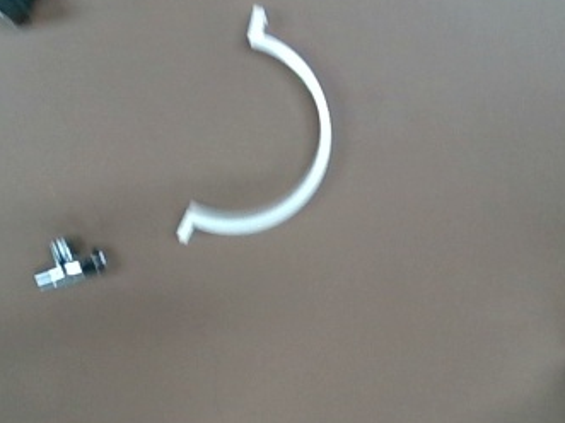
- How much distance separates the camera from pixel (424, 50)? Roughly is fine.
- That's 528 millimetres.
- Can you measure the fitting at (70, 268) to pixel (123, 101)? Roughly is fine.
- It's about 148 millimetres.
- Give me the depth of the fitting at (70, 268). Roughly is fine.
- Roughly 554 millimetres from the viewpoint.
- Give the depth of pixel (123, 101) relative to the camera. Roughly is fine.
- 538 millimetres or so.
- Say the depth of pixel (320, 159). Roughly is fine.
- Somewhere near 531 millimetres.
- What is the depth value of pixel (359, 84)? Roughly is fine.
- Roughly 534 millimetres from the viewpoint.
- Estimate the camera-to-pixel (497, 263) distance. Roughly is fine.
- 568 millimetres.
